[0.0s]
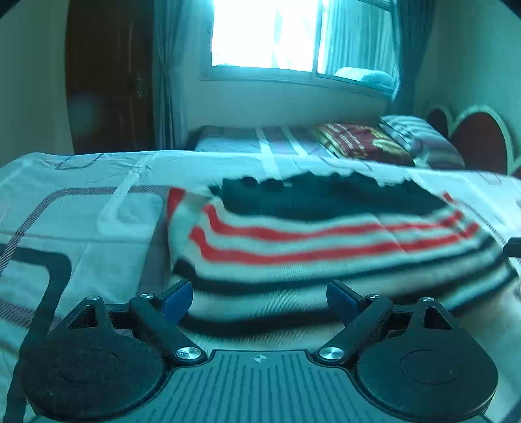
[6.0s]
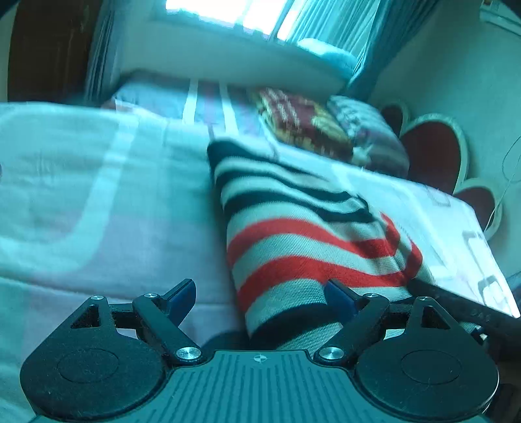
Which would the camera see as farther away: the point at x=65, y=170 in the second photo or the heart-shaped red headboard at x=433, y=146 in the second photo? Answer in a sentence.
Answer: The more distant is the heart-shaped red headboard at x=433, y=146 in the second photo.
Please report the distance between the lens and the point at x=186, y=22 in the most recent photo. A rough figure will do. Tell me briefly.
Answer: 110 centimetres.
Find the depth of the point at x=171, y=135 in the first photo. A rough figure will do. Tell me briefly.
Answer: About 155 centimetres from the camera.
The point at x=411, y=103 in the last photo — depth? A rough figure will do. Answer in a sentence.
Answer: It's roughly 150 centimetres from the lens.
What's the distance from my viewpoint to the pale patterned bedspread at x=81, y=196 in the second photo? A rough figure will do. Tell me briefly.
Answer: 17 centimetres.
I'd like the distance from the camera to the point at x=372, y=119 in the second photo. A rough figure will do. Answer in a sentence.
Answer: The camera is 136 centimetres from the point at x=372, y=119 in the second photo.
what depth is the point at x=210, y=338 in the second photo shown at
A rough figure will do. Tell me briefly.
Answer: 15 centimetres.
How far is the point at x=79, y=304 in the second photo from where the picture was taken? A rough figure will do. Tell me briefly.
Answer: 12 centimetres.
